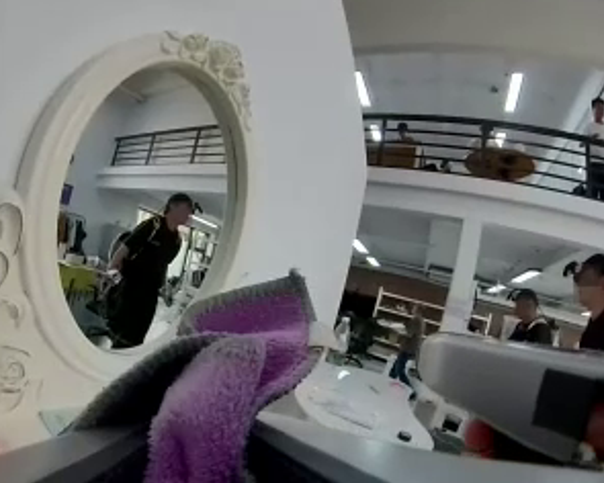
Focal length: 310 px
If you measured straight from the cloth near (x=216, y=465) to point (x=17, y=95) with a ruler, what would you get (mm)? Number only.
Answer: 421
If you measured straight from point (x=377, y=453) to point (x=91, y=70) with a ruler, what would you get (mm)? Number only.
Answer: 481
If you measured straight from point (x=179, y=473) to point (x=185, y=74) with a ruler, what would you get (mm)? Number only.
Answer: 612
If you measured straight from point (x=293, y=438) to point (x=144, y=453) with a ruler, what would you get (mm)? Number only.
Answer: 43
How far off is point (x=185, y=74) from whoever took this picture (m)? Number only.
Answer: 0.515
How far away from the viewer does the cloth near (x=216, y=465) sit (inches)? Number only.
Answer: 2.7
